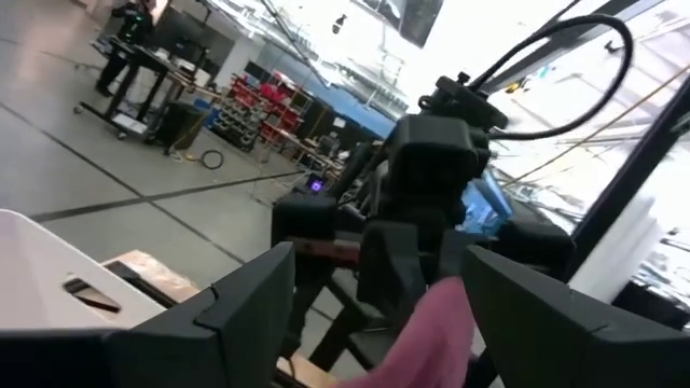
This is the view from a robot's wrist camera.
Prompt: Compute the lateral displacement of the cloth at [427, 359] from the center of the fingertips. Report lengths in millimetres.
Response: 19 mm right.

